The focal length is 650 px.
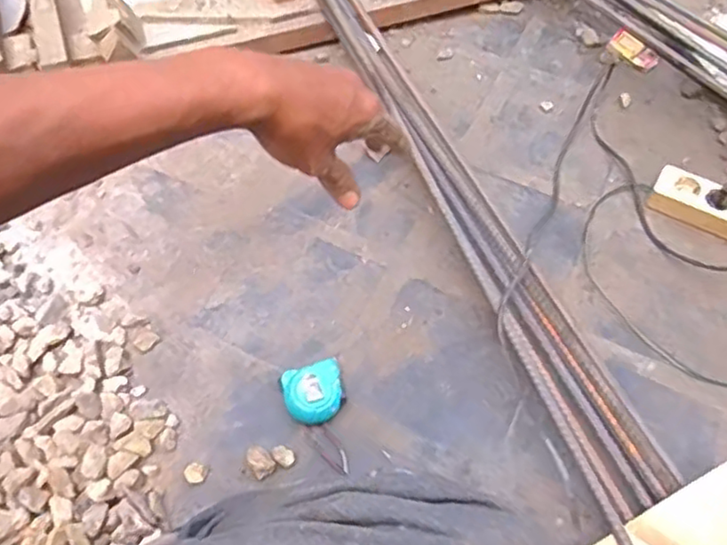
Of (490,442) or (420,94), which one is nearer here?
(490,442)

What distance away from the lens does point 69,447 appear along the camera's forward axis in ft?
2.418

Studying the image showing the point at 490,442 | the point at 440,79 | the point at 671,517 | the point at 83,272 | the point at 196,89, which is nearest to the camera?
the point at 196,89

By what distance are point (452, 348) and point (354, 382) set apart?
5.20 inches

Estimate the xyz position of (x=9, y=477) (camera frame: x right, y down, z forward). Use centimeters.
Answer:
(-38.3, 22.2, 70.7)

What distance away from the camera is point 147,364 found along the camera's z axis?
2.658 ft

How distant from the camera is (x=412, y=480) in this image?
34.0 centimetres

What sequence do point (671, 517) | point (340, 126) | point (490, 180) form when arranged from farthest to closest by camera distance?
point (490, 180) > point (671, 517) > point (340, 126)

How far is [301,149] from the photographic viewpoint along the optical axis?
395 mm

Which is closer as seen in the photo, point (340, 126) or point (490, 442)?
point (340, 126)

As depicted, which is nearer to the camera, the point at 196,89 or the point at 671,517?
the point at 196,89

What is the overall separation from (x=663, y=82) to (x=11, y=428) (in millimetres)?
1067

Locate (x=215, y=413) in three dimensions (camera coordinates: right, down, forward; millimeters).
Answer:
(-177, 168, 780)

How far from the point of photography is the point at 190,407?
30.78 inches

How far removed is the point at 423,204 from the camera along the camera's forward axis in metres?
0.941

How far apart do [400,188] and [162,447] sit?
0.480 meters

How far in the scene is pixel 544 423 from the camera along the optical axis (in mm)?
764

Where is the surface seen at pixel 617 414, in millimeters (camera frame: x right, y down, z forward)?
(292, 164, 751)

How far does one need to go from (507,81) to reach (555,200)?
256 millimetres

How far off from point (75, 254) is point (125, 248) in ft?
0.217

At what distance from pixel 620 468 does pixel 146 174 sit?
745 millimetres

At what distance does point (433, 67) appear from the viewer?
1.096 m

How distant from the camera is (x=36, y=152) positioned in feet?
0.961
